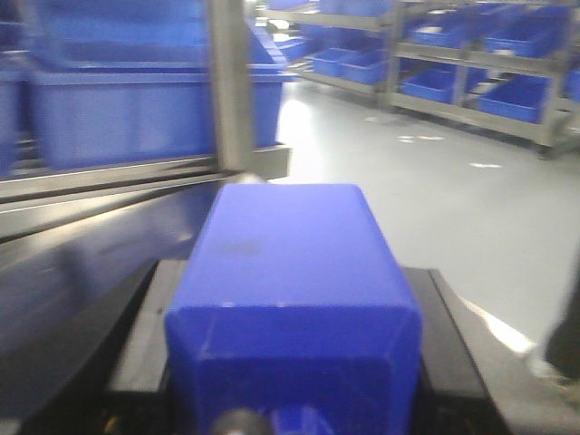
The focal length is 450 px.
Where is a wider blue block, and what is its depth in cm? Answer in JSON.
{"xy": [290, 273], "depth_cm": 8.3}
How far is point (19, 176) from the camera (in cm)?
68.7
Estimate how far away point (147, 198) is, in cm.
74.6
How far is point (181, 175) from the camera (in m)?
0.791
